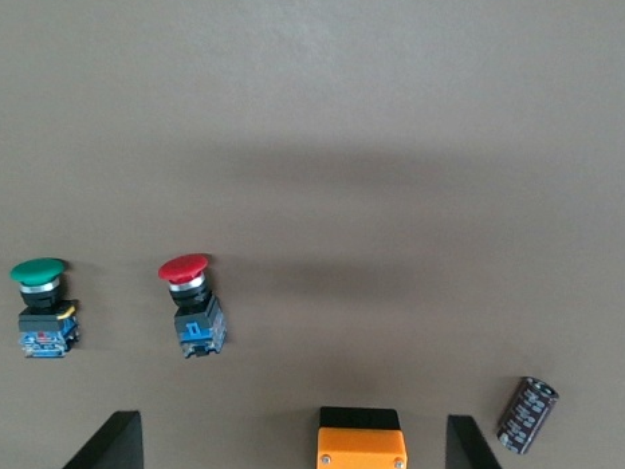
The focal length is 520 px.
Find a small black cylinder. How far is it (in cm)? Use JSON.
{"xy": [525, 414], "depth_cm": 45.0}
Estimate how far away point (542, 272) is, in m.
0.436
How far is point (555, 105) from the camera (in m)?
0.398
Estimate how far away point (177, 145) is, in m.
0.407
